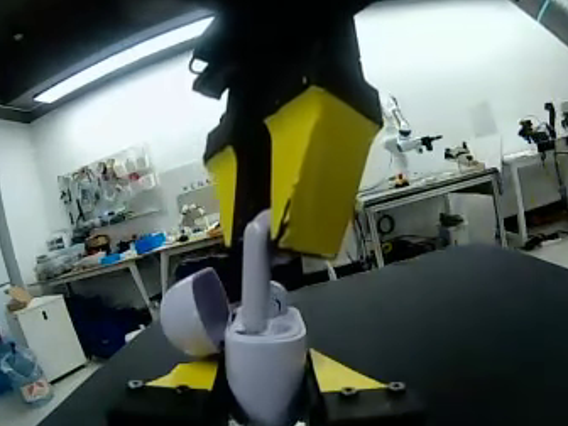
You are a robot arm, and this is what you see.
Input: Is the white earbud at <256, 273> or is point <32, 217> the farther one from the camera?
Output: Point <32, 217>
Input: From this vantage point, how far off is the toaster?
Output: I can't find the toaster in this picture.
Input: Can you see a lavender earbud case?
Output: Yep
